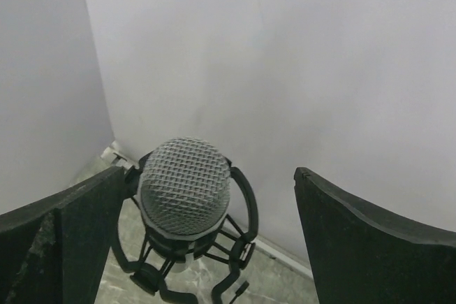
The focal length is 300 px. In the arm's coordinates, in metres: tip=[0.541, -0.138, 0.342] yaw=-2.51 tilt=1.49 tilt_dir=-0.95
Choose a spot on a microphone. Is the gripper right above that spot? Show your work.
Microphone: pixel (177, 183)
Going straight down, the gripper lands at: (207, 172)
Error right in the image: about -0.014 m
Error up in the image: about -0.011 m
Image right, in the arm's axes = (cos(yaw), sin(yaw)) = (cos(-2.51), sin(-2.51)) = (-0.807, -0.590)
Image up, in the arm's axes = (-sin(yaw), cos(yaw)) = (0.590, -0.807)
Move = error right * image right + error up * image up = -0.014 * (-0.807, -0.590) + (-0.011) * (0.590, -0.807) = (0.005, 0.017) m
Goal = tip + move = (0.541, -0.138) + (0.005, 0.017) = (0.546, -0.121) m
Length of the move = sqrt(0.005^2 + 0.017^2) = 0.018 m
Lined up (within 0.02 m)? 0.018 < 0.02, so yes
